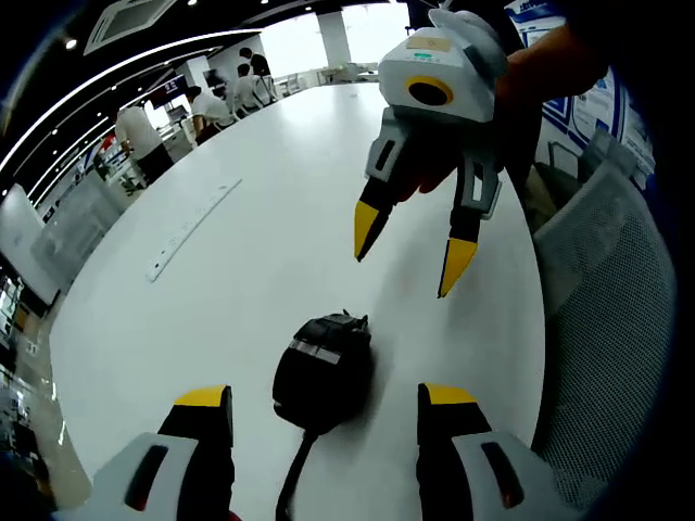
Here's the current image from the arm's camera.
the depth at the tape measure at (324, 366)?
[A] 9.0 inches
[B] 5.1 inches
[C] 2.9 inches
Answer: B
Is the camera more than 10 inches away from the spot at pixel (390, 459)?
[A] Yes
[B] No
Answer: B
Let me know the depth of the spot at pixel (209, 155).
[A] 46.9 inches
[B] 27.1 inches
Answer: B
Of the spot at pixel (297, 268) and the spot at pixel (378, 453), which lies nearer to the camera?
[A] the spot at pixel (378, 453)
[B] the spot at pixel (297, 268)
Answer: A
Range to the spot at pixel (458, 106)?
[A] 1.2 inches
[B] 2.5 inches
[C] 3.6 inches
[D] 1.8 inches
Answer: C
